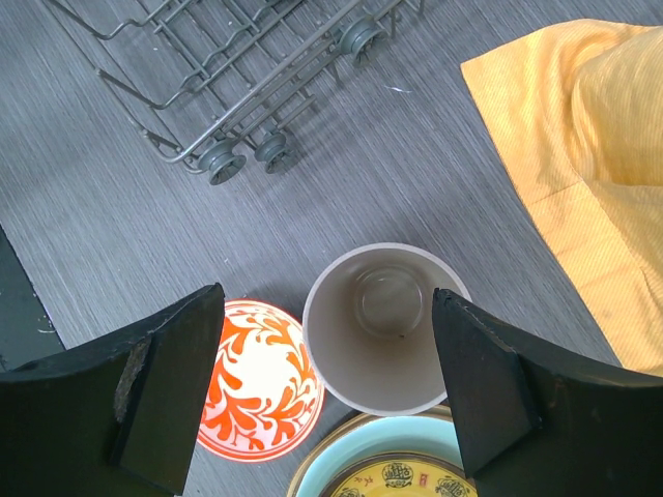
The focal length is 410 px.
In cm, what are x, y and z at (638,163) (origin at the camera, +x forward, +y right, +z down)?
(25.6, 19.5, -5.4)

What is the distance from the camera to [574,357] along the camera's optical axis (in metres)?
0.084

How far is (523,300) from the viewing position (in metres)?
0.315

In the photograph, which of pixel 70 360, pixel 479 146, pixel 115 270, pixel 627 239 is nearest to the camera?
pixel 70 360

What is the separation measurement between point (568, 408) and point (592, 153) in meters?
0.287

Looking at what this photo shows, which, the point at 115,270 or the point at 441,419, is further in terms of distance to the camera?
the point at 115,270

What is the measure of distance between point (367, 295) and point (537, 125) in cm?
18.7

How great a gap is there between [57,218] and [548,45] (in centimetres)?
44.6

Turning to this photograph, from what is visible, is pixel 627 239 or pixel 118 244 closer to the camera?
pixel 627 239

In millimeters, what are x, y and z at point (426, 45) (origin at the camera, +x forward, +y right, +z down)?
(331, 77, -167)

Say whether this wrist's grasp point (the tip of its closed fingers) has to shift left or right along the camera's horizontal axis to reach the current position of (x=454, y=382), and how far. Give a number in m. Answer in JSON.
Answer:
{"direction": "right", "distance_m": 0.039}

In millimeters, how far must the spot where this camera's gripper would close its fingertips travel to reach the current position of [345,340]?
123

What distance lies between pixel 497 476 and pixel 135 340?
0.286ft

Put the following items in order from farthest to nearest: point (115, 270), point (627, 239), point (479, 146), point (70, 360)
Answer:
point (115, 270) → point (479, 146) → point (627, 239) → point (70, 360)

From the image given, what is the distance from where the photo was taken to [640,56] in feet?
0.818

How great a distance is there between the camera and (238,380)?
0.327 m

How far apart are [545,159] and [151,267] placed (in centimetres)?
33.7

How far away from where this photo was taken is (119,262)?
0.363m

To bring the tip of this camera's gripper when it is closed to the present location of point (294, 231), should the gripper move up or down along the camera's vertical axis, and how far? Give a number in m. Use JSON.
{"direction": "up", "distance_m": 0.032}

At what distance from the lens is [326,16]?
343mm

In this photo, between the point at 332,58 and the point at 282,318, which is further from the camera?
the point at 332,58

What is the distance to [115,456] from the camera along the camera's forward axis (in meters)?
0.076

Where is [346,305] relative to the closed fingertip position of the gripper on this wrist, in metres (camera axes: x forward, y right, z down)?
(0.155, 0.013, 0.025)

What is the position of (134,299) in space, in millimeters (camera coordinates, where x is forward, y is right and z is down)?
(360, -177, 46)

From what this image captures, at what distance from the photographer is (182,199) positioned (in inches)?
14.02

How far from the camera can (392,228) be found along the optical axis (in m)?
0.331

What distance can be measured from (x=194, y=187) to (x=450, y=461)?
299 millimetres
